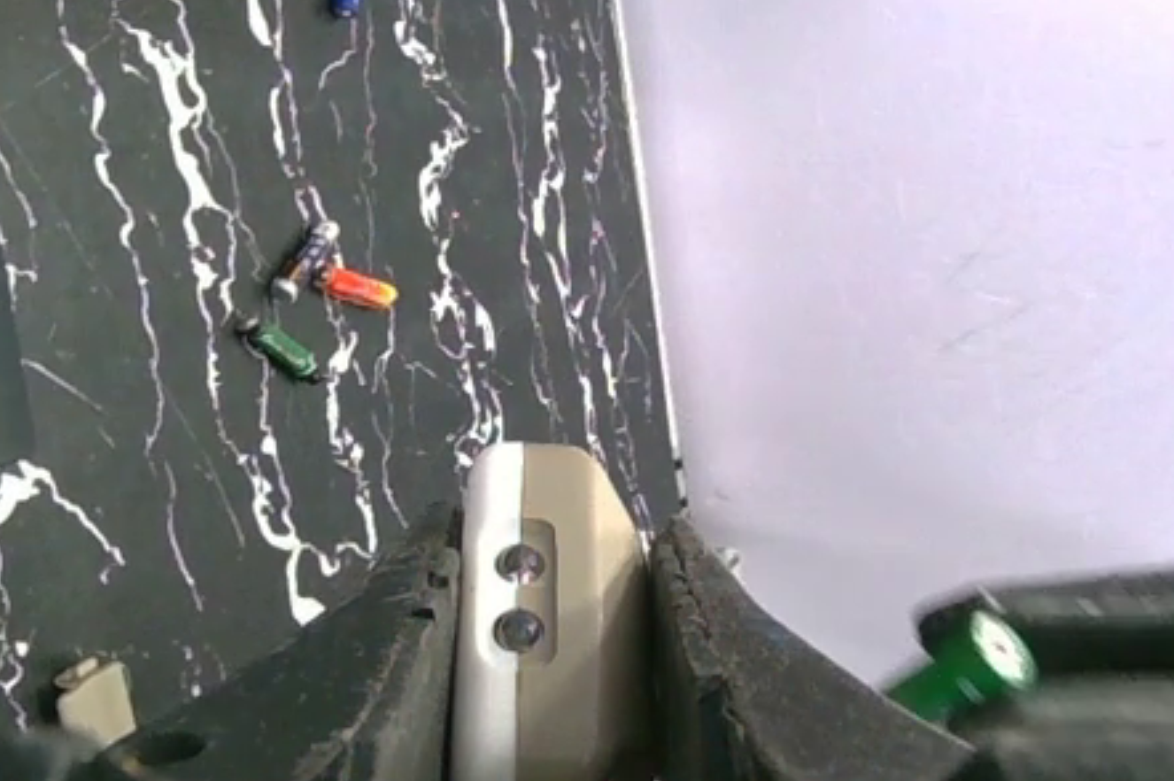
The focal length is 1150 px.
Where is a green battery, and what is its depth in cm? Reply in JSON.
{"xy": [288, 354], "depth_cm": 43.9}
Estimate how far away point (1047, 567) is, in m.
0.762
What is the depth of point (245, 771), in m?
0.068
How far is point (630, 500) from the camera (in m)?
0.727
